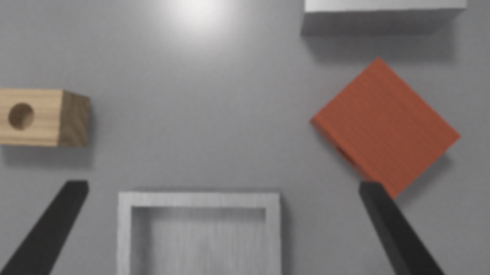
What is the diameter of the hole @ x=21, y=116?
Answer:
around 2 cm
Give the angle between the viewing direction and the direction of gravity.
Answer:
around 5°
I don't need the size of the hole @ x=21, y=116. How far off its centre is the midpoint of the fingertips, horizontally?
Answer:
around 14 cm
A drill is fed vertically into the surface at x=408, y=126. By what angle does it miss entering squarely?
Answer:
around 0°
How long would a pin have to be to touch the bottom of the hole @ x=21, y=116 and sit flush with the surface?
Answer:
around 1 cm
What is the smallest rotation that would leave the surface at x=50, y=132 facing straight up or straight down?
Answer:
around 1°
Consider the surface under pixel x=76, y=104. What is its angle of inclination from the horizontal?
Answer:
around 90°
